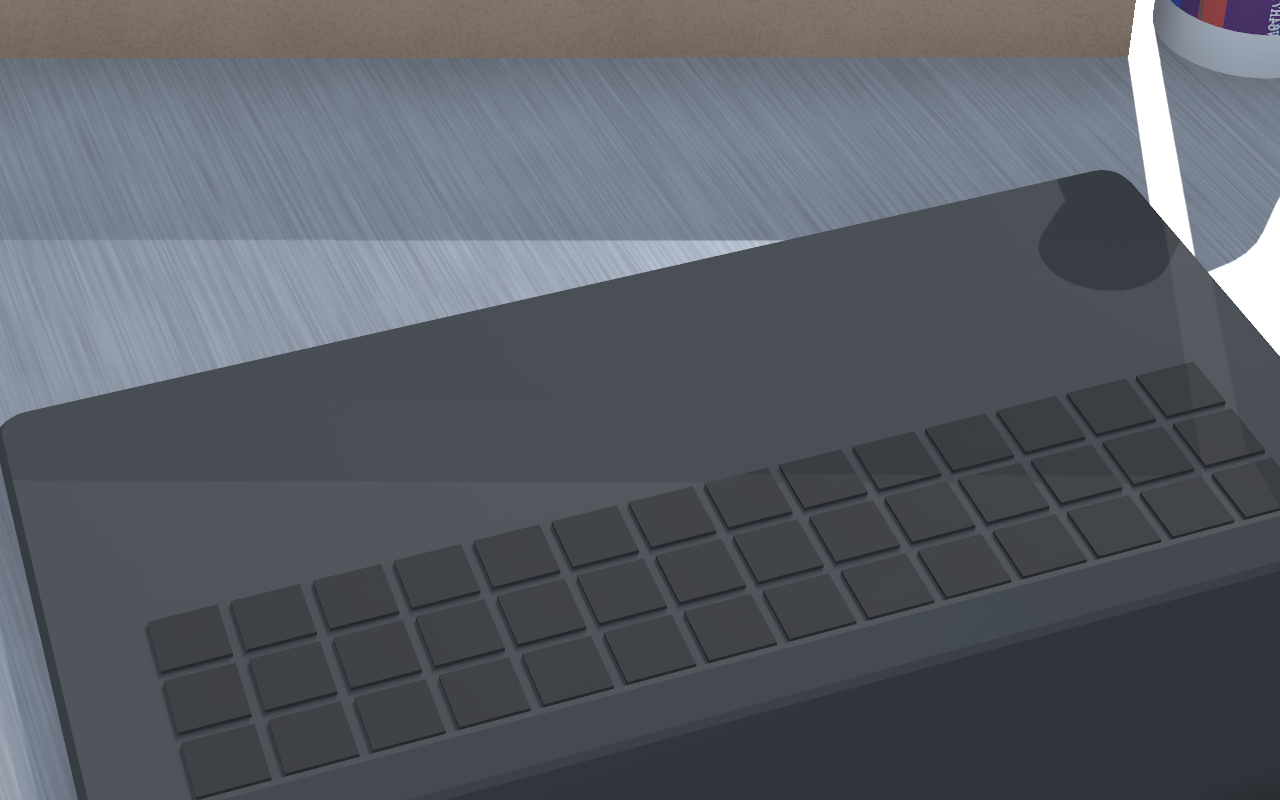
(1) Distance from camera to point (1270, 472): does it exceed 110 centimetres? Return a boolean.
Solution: False
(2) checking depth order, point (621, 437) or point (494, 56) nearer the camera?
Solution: point (621, 437)
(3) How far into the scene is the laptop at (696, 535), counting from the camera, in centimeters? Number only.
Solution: 57.8
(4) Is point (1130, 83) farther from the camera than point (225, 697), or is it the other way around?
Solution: point (1130, 83)
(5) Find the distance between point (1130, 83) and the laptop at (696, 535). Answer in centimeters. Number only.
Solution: 24.4
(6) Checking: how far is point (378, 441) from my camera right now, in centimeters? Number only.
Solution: 60.6
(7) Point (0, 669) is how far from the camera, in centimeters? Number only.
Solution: 56.7
